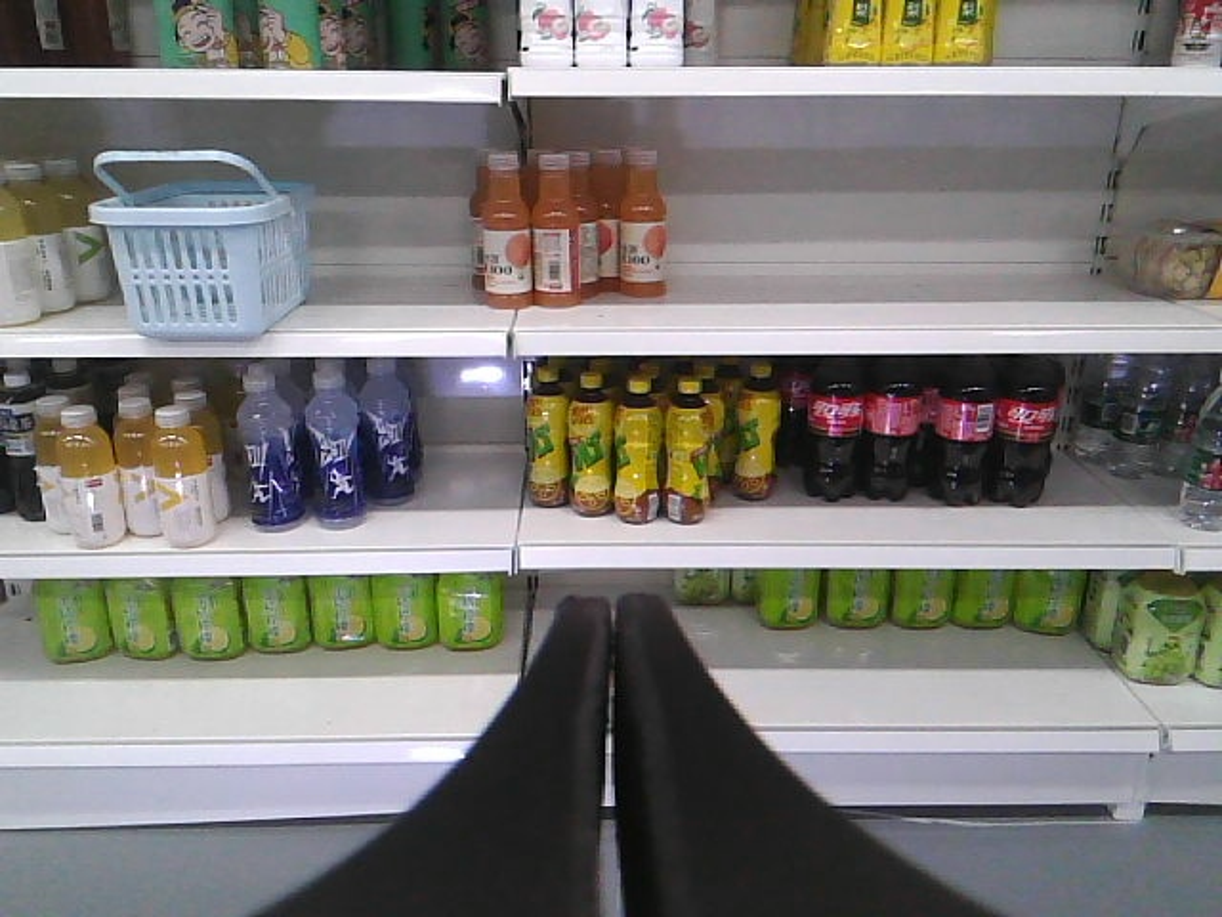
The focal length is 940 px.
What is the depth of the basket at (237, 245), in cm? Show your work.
Physical size ≈ 24.3 cm
Opposite edges: (111, 245), (308, 245)
Apparent size = 308 - 111 = 197 px
Depth = focal length × physical size / apparent size = 940 × 24.3 / 197 = 115.9 cm
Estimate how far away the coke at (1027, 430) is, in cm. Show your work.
Physical size ≈ 7.6 cm
Opposite edges: (997, 426), (1052, 435)
Apparent size = √((1052 - 997)² + (435 - 426)²) = 56 px
Depth = focal length × physical size / apparent size = 940 × 7.6 / 56 = 127.6 cm
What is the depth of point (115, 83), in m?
1.029
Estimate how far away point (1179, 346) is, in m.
1.163
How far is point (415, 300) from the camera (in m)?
1.300
